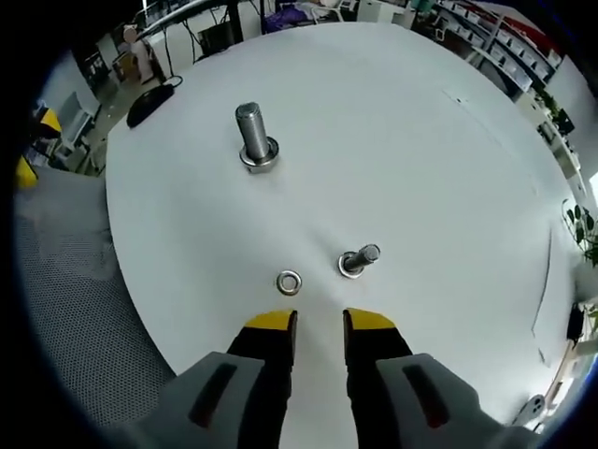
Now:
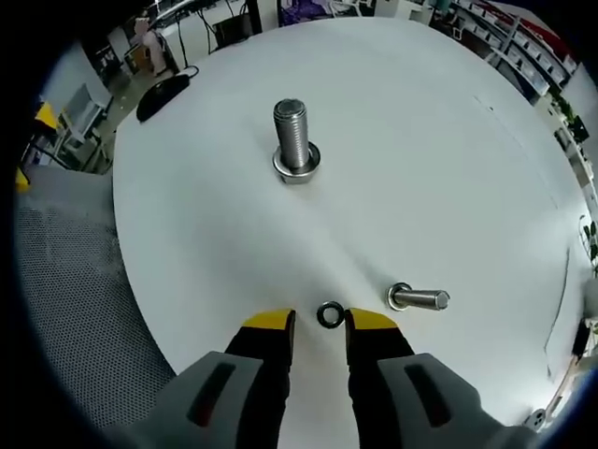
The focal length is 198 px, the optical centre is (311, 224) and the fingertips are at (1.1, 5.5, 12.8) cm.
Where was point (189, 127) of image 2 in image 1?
[173, 132]
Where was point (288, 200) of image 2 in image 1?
[254, 188]
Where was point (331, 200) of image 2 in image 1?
[290, 185]
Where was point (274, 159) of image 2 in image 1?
[241, 153]
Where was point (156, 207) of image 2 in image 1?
[145, 204]
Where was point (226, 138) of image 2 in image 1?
[205, 140]
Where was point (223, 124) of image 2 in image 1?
[203, 128]
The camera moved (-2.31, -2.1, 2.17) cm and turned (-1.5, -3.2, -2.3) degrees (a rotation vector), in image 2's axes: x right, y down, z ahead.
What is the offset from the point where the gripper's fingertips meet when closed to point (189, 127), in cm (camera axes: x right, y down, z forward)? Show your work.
In image 1: (173, 132)
Lens distortion: too large to triangulate
Depth by eye ≈ 18.7 cm
Right of the camera ≈ -14.9 cm
Down from the camera ≈ -11.8 cm
From the fingertips = (right, down, depth) − fingertips = (-14.9, -11.8, 18.7) − (1.1, 5.5, 12.8) = (-16.0, -17.3, 5.9) cm
Would the fingertips close on that exact spot? no
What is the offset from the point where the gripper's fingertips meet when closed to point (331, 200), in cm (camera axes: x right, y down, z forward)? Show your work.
In image 1: (290, 185)
Lens distortion: small
With the camera's turn undone = (290, 185) rotated by (1.5, 3.2, 2.3) degrees = (303, 179)
Parallax in x = 303 − 331 = -28 px
Pixels from centre = 303 − 311 = -8 px
Depth = (focal length × move right − pixels from centre × move ahead) / parallax = (198 × (-2.31) − (-8) × 2.17) / (-28) = (-457.38 − (-17.36)) / (-28) = -440.02 / (-28) = 15.7 cm
Right of the camera = (x − centre x) × depth / focal length = (331 − 311) × 15.7 / 198 = 1.6 cm
Down from the camera = (y − centre y) × depth / focal length = (200 − 224) × 15.7 / 198 = -1.9 cm
From the fingertips = (right, down, depth) − fingertips = (1.6, -1.9, 15.7) − (1.1, 5.5, 12.8) = (0.5, -7.4, 2.9) cm
Would the fingertips close on that exact spot? no
